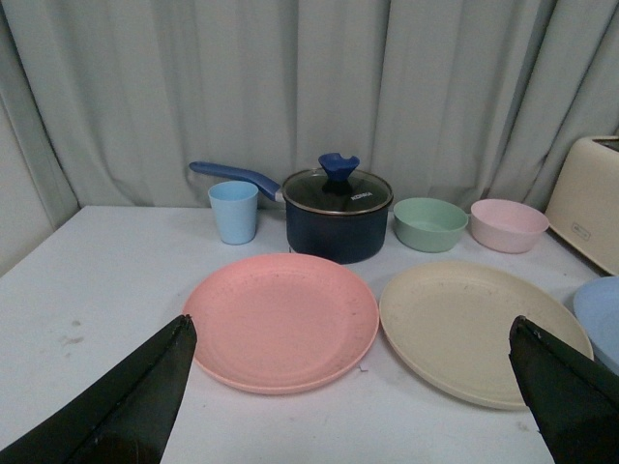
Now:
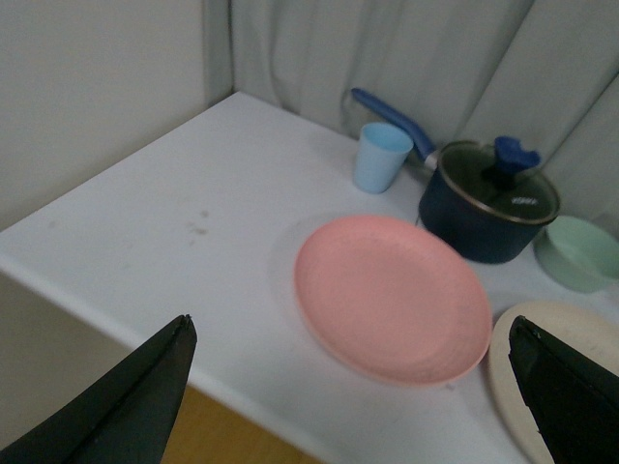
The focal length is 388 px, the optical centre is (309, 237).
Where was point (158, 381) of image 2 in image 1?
on the gripper
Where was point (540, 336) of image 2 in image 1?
on the gripper
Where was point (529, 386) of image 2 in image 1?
on the gripper
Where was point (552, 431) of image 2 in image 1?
on the gripper
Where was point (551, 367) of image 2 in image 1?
on the gripper
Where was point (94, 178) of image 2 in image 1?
out of view
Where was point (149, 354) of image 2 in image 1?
on the gripper
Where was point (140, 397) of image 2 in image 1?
on the gripper
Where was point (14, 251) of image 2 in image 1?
out of view
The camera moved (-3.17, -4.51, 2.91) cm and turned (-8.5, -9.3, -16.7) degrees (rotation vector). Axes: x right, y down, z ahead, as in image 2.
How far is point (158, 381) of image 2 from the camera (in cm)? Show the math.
Same point in image 1: it moves with the camera, so can't triangulate
Depth by eye ~ 8.1 cm
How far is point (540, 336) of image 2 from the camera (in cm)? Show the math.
Same point in image 1: it moves with the camera, so can't triangulate
Depth by eye ~ 8.9 cm
